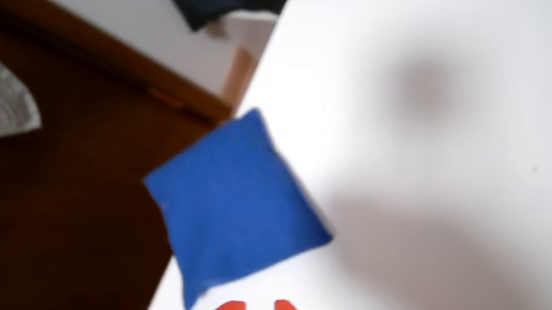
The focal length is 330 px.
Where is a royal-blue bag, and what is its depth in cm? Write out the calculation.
Location: (231, 205)
Edges: (195, 144), (257, 271)
Size in pixels = √((257 - 195)² + (271 - 144)²) = 141 px
Real size ≈ 8.9 cm
Depth = focal length × real size / size in pixels = 330 × 8.9 / 141 = 20.8 cm
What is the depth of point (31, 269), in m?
0.416
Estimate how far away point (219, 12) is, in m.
0.603
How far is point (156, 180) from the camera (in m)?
0.231
